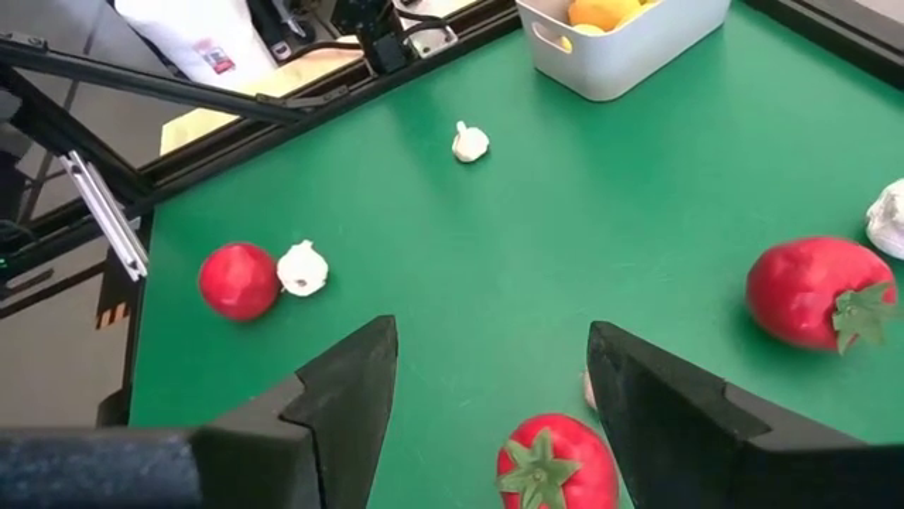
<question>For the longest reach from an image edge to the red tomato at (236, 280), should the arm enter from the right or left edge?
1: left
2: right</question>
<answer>2: right</answer>
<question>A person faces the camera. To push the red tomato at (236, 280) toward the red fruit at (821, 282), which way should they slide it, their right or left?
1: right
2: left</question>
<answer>2: left</answer>
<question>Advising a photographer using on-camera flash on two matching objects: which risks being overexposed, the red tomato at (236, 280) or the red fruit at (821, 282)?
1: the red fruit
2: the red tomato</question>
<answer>1: the red fruit</answer>
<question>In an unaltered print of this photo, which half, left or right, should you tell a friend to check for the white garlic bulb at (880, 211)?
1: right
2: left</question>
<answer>1: right</answer>
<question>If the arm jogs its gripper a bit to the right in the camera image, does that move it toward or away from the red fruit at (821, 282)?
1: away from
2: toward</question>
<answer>2: toward</answer>
